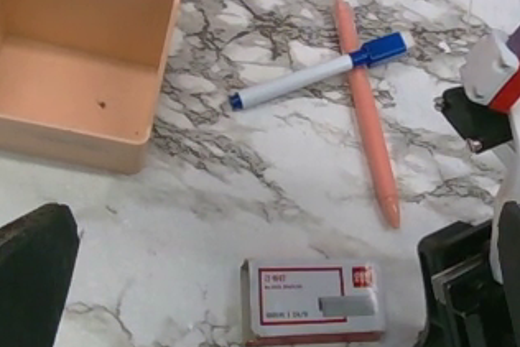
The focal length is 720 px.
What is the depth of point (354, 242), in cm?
37.6
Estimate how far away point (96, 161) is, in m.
0.342
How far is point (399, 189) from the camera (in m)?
0.396
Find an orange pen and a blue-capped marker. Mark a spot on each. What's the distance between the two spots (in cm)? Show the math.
Orange pen: at (362, 101), depth ≈ 40.0 cm
Blue-capped marker: at (382, 48), depth ≈ 40.1 cm
Gap in the image plane ≈ 3.2 cm
Depth gap = 40.1 - 40.0 = 0.1 cm
Distance = sqrt(gap in the image plane^2 + depth gap^2) = sqrt(3.2^2 + 0.1^2) = 3.2 cm
